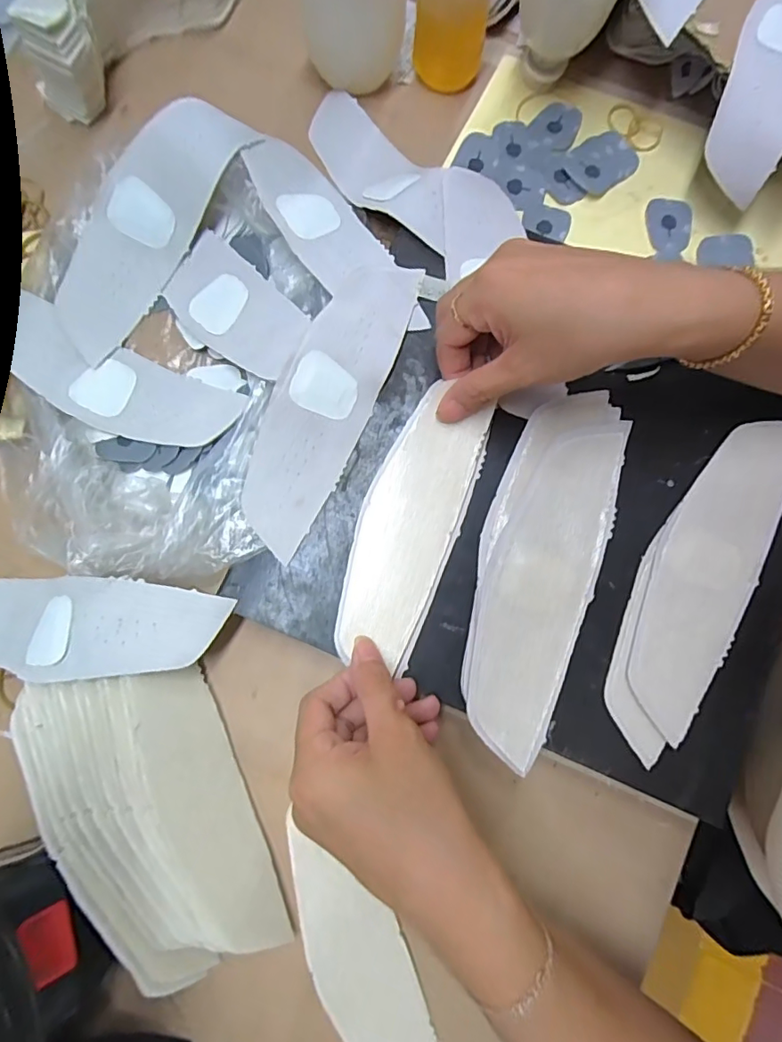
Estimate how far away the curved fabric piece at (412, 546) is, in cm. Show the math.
Edge pixels: (448, 385), (339, 658)
Real span ~ 16.9 cm
Span in pixels = sqrt((448 - 339)**2 + (658 - 385)**2) = 294 px
Focal length ~ 510 px
Distance = focal length * real span / span in pixels = 510 * 16.9 / 294 = 29.3 cm
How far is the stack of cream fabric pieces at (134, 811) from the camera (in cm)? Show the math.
Edge pixels: (71, 681), (184, 989)
Real span ~ 17.6 cm
Span in pixels = sqrt((184 - 71)**2 + (989 - 681)**2) = 328 px
Distance = focal length * real span / span in pixels = 510 * 17.6 / 328 = 27.4 cm
